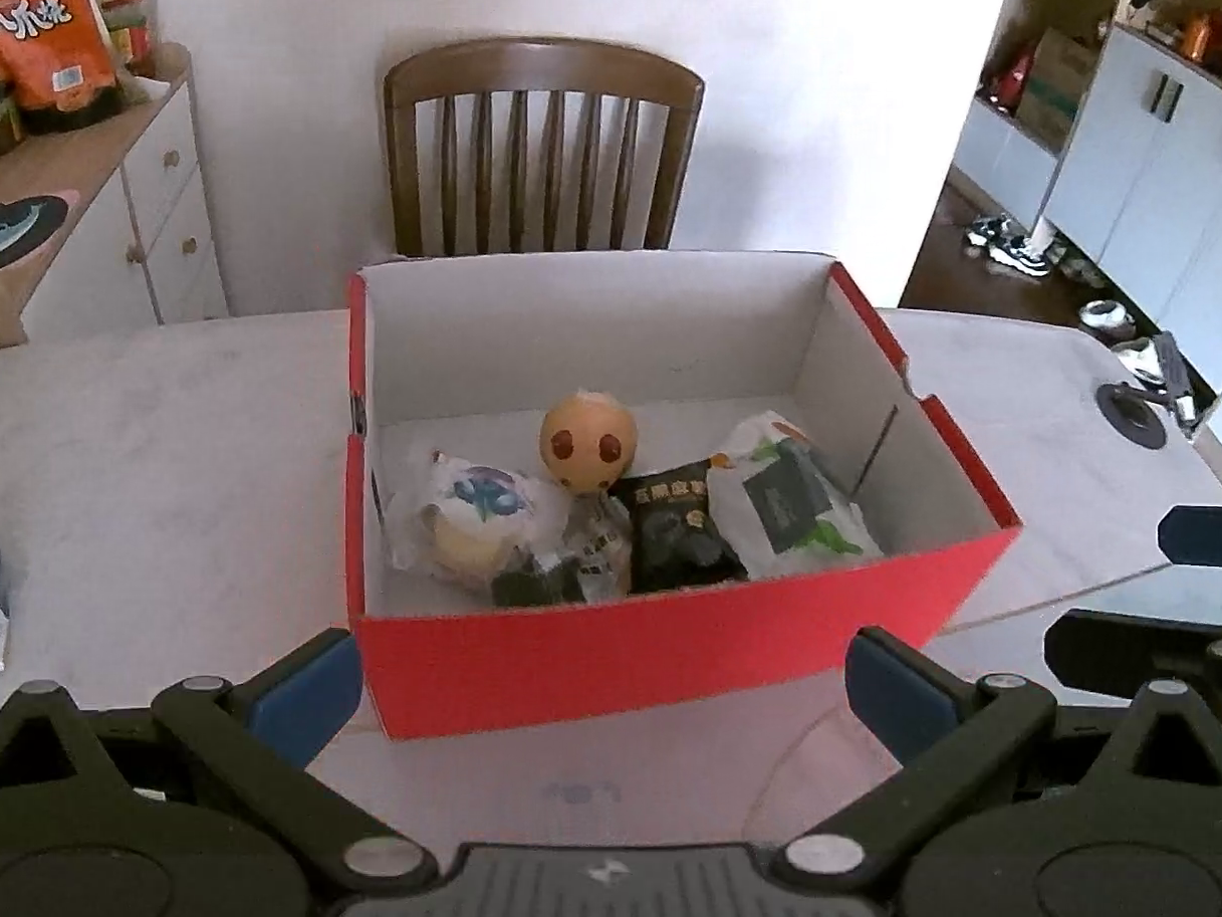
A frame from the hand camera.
Tell me which of the box at (464, 350) and the round-headed toy is more distant from the lens.
A. the box
B. the round-headed toy
Answer: A. the box
Could you tell me whether the round-headed toy would fit into a gap 8.3 cm wide?
A. Yes
B. No
Answer: A. Yes
Depth of the small dark packet at (682, 549) from the viewer?
A. 71.5 cm
B. 16.4 cm
C. 34.3 cm
D. 149.1 cm
Answer: C. 34.3 cm
